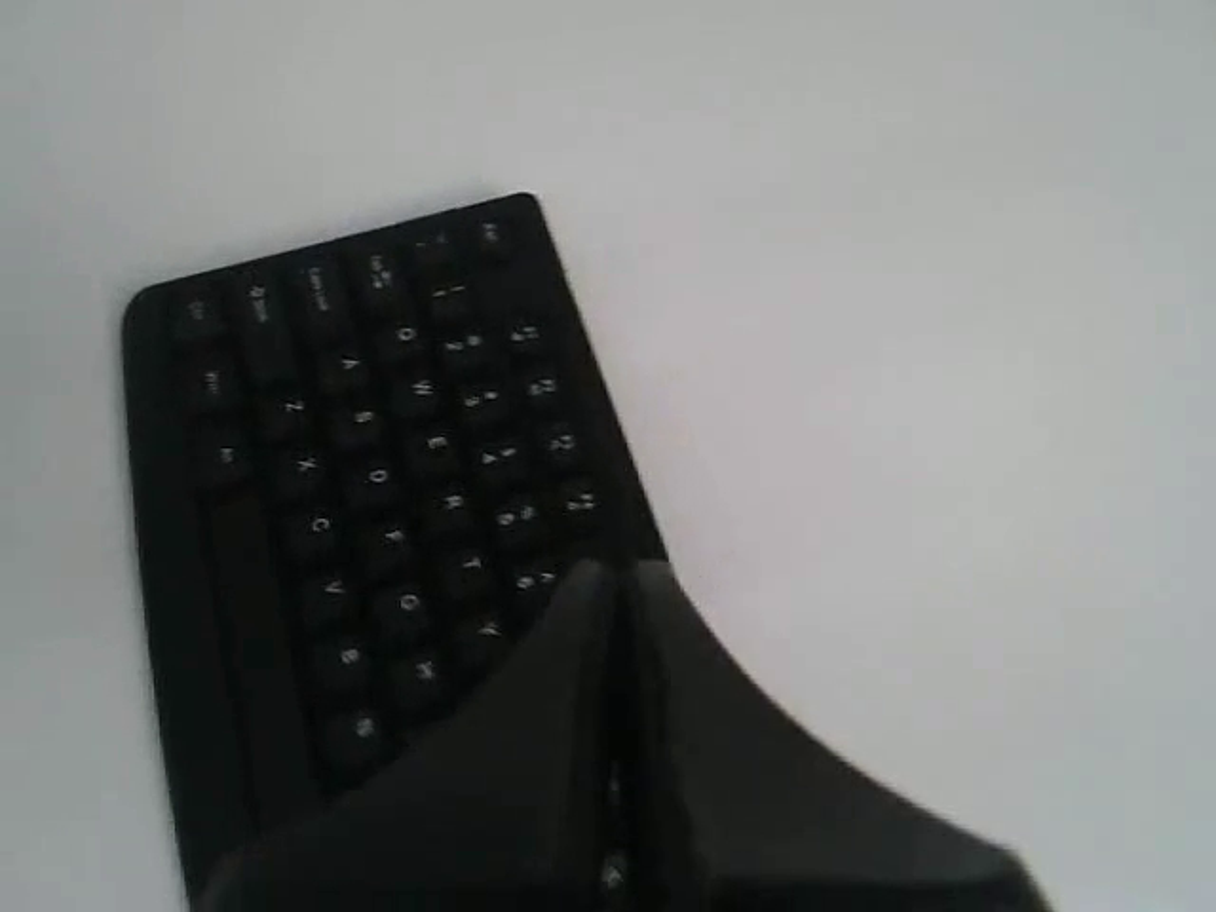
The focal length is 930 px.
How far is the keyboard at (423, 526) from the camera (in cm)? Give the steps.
True size ≈ 14.3 cm
Opposite edges: (145, 596), (635, 473)
Apparent size = √((635 - 145)² + (596 - 473)²) = 505 px
Depth = focal length · true size / apparent size = 930 · 14.3 / 505 = 26.3 cm
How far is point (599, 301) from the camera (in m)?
0.32
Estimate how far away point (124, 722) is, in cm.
26.1
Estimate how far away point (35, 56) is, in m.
0.34
